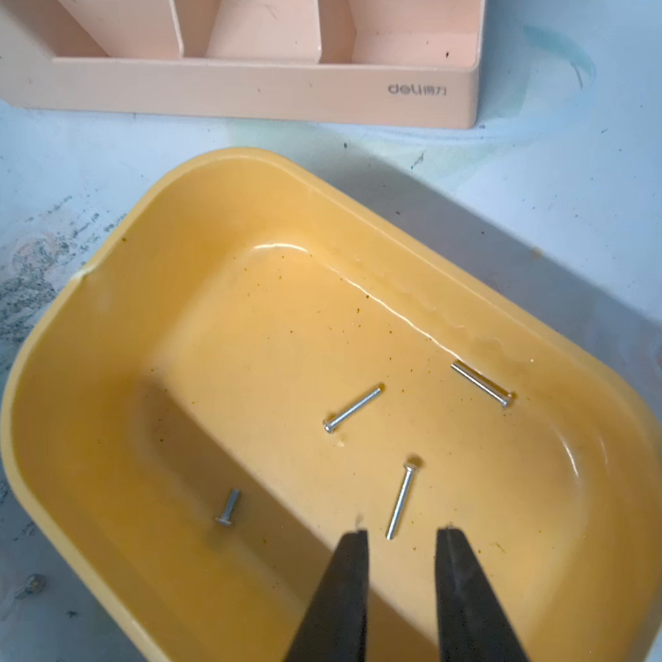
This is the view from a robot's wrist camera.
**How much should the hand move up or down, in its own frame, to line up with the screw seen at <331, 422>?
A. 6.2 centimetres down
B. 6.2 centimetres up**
A

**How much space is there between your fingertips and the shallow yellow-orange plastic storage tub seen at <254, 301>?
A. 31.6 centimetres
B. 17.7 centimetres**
B

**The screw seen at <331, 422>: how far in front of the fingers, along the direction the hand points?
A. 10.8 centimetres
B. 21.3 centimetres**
A

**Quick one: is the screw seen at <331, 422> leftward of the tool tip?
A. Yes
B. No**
A

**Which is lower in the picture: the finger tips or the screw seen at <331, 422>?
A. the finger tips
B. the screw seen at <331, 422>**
A

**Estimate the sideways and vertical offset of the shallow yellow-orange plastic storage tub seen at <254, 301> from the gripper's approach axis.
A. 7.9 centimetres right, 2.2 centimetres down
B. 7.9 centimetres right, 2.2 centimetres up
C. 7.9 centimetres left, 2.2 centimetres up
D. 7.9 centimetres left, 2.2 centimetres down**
D

